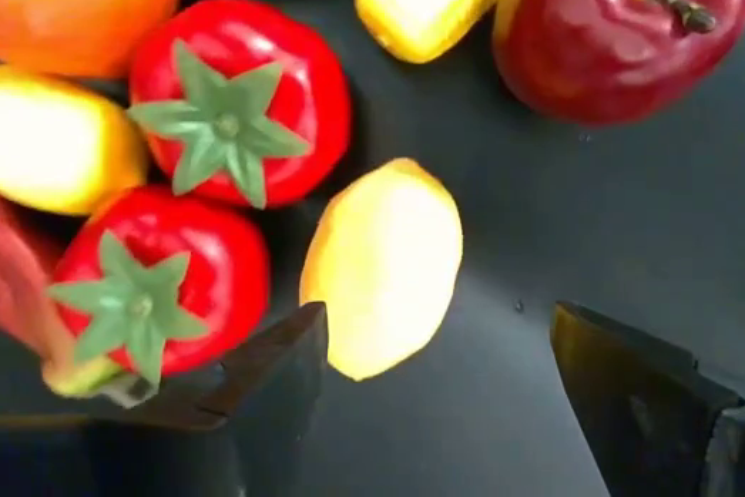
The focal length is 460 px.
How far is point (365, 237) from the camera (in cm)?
16.2
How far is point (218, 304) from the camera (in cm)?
16.1
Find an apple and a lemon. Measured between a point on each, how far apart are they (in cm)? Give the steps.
Apple: pixel (610, 42), depth: about 13.3 cm
Lemon: pixel (382, 262), depth: about 16.2 cm
Offset in the image plane: about 9.4 cm
Depth offset = 16.2 - 13.3 = 2.9 cm
Straight-line distance = sqrt(offset in the image plane^2 + depth offset^2) = sqrt(9.4^2 + 2.9^2) = 9.8 cm
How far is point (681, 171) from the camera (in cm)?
20.7
